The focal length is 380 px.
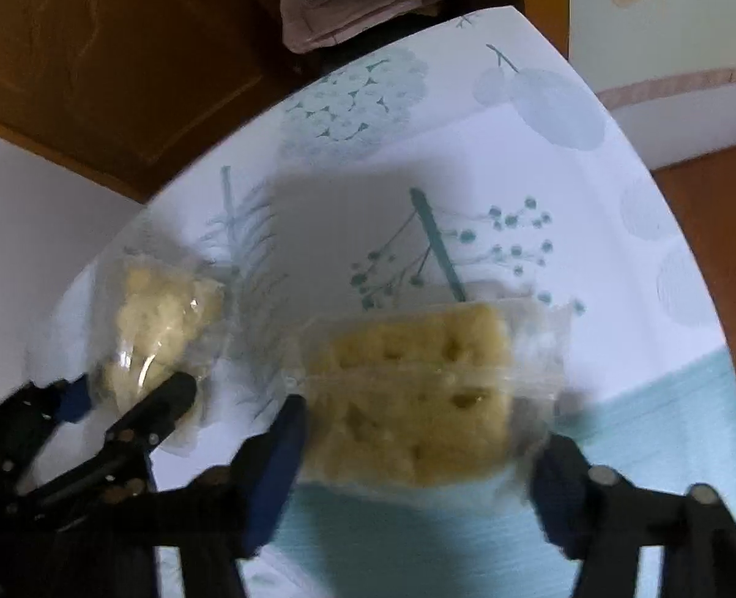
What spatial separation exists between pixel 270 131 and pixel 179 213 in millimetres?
82

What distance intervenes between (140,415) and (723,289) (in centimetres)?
99.8

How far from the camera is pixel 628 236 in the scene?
0.379 ft

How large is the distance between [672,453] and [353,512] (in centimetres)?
13.0

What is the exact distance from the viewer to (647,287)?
0.359 feet

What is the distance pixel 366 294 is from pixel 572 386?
0.088 m

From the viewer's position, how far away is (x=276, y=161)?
19.1 centimetres

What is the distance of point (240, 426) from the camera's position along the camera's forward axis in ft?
0.560

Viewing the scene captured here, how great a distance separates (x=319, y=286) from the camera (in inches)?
6.48

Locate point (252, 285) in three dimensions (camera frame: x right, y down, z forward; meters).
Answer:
(-0.058, -0.007, 0.181)

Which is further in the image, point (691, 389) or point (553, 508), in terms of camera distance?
point (691, 389)

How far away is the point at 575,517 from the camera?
0.064 metres

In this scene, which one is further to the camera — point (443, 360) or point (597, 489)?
point (443, 360)

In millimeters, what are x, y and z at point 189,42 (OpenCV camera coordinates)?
(-497, -674, 740)

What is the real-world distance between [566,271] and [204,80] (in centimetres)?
113.7

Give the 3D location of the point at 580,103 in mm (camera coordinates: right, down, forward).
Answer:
(92, -88, 130)

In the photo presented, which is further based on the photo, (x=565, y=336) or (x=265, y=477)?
(x=565, y=336)

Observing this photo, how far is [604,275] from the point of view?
0.385 ft

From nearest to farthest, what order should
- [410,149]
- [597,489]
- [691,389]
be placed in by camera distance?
[597,489], [691,389], [410,149]

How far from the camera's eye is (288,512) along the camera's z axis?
15.3 cm

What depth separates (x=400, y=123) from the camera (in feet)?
0.538

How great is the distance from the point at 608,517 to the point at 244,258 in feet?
0.609

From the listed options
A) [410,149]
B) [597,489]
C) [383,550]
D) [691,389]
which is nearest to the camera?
[597,489]
